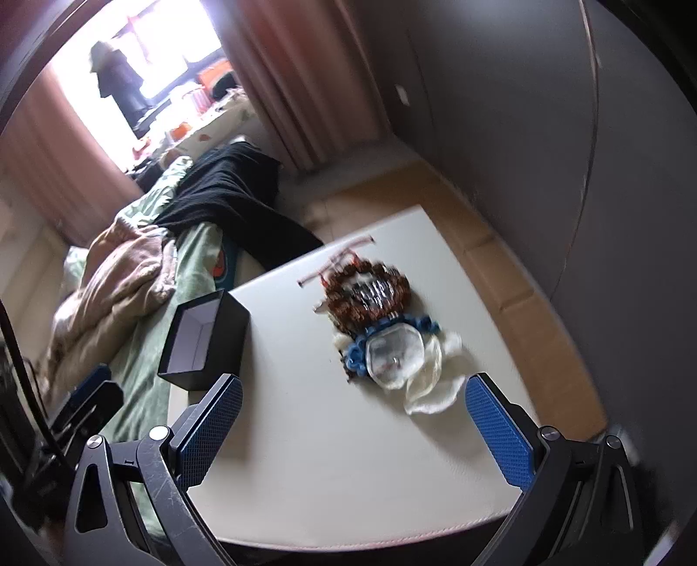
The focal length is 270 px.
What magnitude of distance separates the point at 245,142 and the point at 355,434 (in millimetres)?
1387

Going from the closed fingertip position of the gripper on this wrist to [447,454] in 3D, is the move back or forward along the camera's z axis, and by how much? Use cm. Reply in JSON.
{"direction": "forward", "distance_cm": 5.1}

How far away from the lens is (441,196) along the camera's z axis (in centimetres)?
101.6

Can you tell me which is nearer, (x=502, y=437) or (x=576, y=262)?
(x=502, y=437)

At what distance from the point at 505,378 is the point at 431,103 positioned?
1.01 m

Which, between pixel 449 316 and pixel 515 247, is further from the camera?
pixel 515 247

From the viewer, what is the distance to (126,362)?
42.0 cm

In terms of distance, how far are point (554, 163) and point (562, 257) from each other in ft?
0.74

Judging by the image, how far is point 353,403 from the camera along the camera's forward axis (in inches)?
9.35

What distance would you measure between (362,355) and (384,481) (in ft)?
0.38

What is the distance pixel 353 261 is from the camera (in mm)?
341

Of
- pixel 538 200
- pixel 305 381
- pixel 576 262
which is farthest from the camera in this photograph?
pixel 538 200

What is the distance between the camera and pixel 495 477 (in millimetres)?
153

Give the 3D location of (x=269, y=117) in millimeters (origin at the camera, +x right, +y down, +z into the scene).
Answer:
(-456, -1012, 1188)

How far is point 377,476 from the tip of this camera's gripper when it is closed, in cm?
12.9

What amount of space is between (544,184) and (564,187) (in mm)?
68

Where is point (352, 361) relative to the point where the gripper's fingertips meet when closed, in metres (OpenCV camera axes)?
(-0.001, 0.021, 0.117)

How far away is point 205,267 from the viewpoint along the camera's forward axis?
571mm

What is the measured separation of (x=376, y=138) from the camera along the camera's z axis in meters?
1.42

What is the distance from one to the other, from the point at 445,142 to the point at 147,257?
1.06 meters

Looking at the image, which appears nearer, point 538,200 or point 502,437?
point 502,437

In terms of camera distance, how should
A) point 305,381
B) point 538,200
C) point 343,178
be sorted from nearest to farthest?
1. point 305,381
2. point 538,200
3. point 343,178

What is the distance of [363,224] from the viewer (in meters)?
1.08

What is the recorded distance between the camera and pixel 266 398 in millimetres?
273

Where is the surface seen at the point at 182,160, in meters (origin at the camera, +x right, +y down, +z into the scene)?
(-0.938, -0.768, 1.118)

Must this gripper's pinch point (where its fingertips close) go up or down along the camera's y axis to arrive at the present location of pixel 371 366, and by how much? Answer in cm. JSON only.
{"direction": "down", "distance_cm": 2.2}

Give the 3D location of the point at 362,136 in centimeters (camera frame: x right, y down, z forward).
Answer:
(6.1, -98.8, 140.5)
